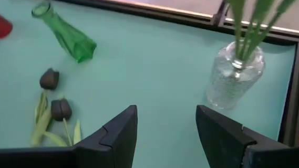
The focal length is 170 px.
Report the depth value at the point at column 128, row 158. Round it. 8 cm
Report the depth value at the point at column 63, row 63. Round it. 39 cm
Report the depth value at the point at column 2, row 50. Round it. 45 cm
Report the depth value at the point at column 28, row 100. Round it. 37 cm
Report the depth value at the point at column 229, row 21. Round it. 32 cm
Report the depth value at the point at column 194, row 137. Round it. 27 cm
